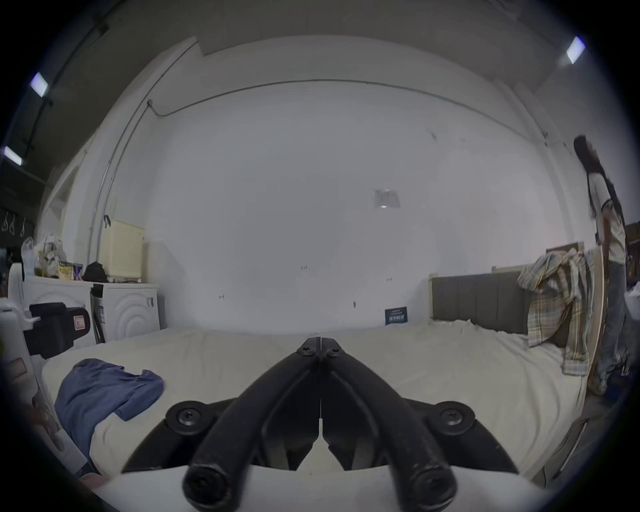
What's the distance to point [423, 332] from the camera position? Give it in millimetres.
The depth is 872 millimetres.
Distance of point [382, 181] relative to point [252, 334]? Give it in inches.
Somewhere around 60.0 inches.
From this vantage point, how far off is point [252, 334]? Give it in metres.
The camera is 1.142 metres from point [252, 334].
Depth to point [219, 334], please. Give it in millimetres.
Maybe 1092 millimetres.
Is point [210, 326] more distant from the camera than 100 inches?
no
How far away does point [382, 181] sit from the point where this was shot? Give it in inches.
Close to 56.5 inches.
